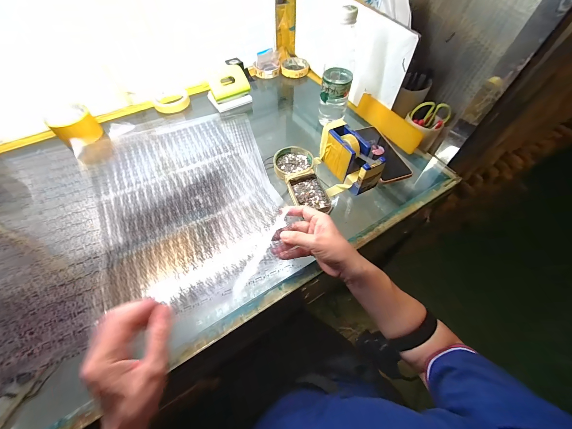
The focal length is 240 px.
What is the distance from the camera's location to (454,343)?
33.9cm

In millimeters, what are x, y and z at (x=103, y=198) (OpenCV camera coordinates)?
(-361, -32, 477)

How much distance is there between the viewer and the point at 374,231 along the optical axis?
43.7cm

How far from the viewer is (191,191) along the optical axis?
0.484 meters

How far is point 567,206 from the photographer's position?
4.050 feet

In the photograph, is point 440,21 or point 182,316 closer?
point 182,316

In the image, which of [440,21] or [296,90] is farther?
[296,90]

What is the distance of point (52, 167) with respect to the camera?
52.8 cm

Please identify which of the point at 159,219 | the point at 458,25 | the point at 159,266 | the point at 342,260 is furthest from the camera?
the point at 458,25

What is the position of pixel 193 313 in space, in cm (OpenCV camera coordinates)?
(-13.7, 14.7, 35.6)

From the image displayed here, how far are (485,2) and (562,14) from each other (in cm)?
19.1

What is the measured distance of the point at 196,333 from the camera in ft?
1.135

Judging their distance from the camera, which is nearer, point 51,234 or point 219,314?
point 219,314

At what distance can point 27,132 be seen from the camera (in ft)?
1.964

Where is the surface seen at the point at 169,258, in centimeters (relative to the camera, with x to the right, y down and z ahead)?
(-19.5, 7.4, 40.4)

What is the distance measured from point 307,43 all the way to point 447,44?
384 millimetres

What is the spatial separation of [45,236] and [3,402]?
1.032 ft

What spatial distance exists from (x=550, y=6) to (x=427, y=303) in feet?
4.187

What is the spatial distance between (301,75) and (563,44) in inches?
21.90

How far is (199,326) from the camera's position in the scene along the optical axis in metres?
0.350

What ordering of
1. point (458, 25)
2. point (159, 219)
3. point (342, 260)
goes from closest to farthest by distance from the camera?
1. point (342, 260)
2. point (159, 219)
3. point (458, 25)

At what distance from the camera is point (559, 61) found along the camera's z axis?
1.224 feet

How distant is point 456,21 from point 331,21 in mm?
284
